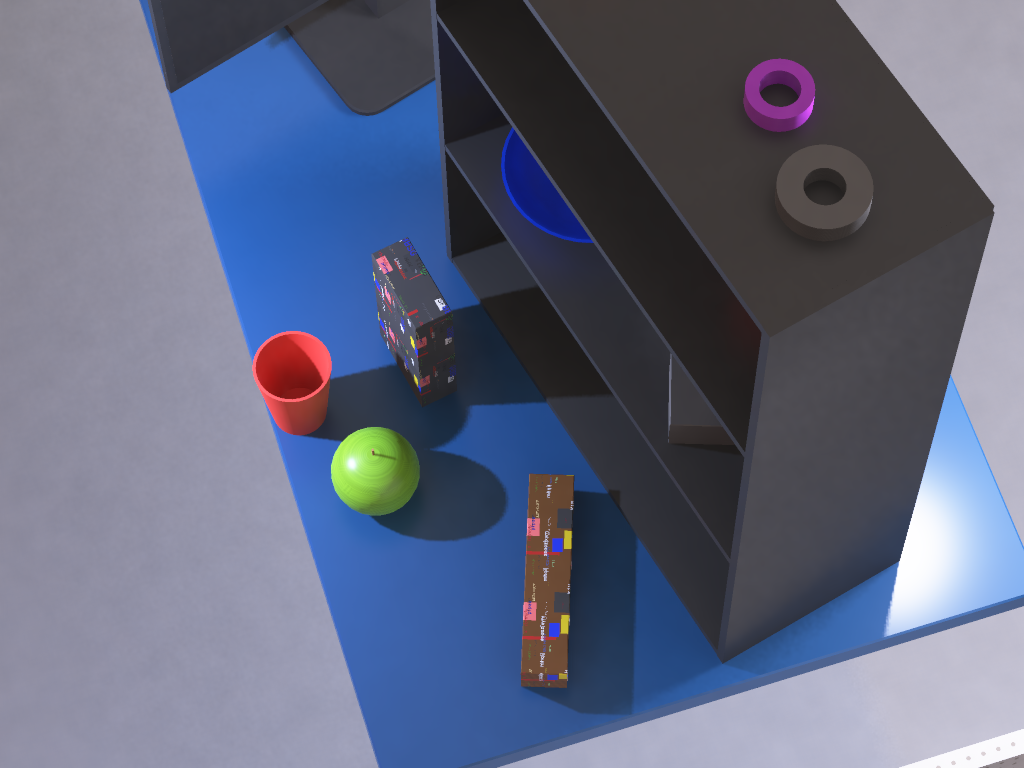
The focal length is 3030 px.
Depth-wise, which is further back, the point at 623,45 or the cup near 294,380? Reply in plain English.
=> Comparing the cup near 294,380 and the point at 623,45, the more distant object is the cup near 294,380.
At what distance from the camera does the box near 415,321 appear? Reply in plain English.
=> The box near 415,321 has a depth from the camera of 280 centimetres.
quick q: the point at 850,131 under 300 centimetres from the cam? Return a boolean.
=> true
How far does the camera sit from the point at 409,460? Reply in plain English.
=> Along the camera's viewing axis, the point at 409,460 is 285 centimetres out.
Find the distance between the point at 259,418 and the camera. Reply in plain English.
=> The point at 259,418 lies at roughly 396 centimetres from the camera.
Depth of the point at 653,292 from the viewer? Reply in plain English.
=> The point at 653,292 appears at a camera distance of 248 centimetres.
